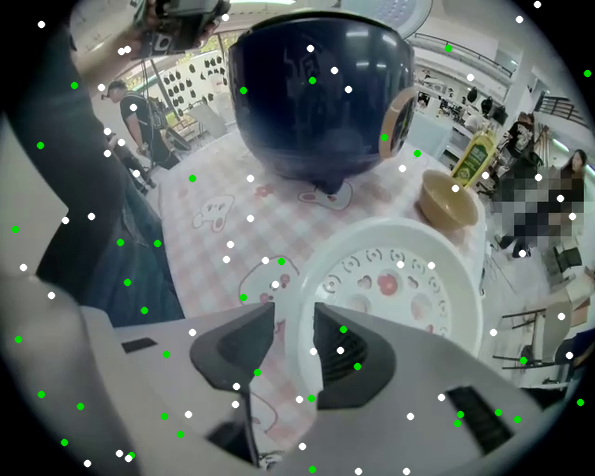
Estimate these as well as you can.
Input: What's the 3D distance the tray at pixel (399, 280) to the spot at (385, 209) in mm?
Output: 114
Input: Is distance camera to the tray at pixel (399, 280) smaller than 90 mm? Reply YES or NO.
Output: NO
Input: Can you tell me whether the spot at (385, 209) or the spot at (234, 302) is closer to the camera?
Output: spot at (234, 302)
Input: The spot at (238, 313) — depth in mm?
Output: 81
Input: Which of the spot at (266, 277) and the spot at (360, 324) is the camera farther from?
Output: spot at (266, 277)
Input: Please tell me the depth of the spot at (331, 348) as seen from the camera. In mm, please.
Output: 79
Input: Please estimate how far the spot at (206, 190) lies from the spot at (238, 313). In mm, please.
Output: 297
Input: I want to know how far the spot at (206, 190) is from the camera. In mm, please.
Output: 274
